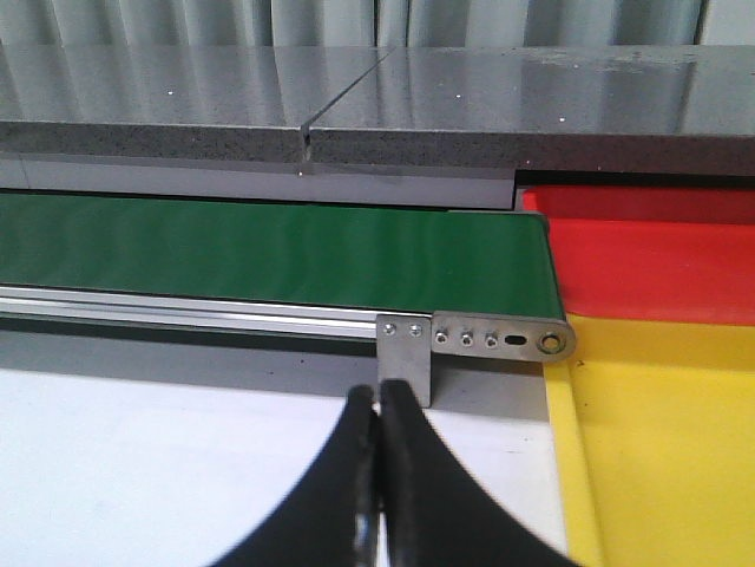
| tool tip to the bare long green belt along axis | 24 cm |
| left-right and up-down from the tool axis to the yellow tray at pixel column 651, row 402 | 17 cm right / 13 cm down |
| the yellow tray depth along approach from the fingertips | 22 cm |
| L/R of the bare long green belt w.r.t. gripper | right |
